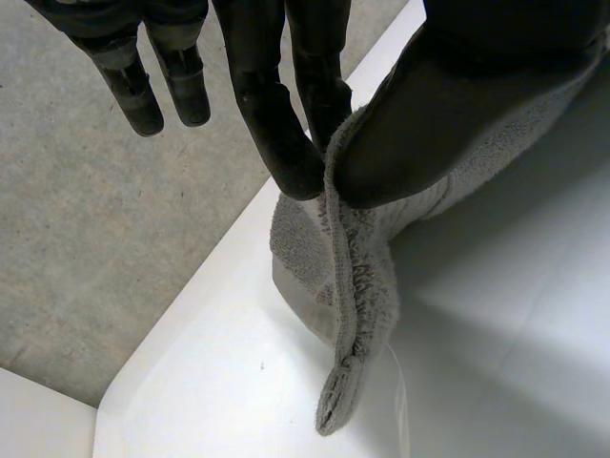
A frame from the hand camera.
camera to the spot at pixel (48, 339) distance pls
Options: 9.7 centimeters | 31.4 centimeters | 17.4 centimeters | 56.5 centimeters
56.5 centimeters

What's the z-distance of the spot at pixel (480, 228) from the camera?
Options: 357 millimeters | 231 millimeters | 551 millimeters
231 millimeters

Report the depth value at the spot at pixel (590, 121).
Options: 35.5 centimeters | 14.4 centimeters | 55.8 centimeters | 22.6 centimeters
22.6 centimeters

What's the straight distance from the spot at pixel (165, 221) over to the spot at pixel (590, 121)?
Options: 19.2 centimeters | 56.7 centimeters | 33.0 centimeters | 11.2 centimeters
56.7 centimeters

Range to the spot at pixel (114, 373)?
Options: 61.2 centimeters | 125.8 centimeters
61.2 centimeters

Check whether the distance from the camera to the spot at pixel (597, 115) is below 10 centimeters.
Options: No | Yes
No

